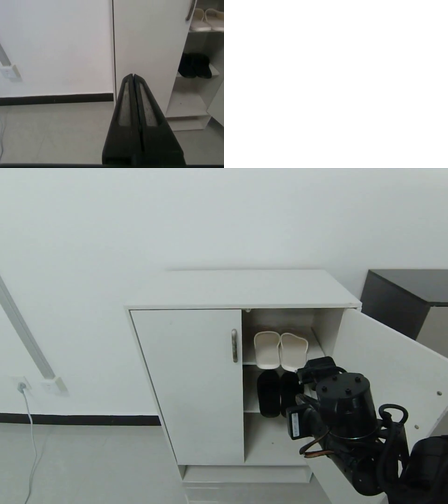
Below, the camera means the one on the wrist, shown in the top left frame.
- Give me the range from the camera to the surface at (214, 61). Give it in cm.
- 66.4 cm.
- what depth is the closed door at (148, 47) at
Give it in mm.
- 480 mm.
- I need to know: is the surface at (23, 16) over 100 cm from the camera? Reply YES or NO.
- NO.
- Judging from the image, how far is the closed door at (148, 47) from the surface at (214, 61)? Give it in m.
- 0.395 m.
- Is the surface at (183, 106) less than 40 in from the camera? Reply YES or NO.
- YES.
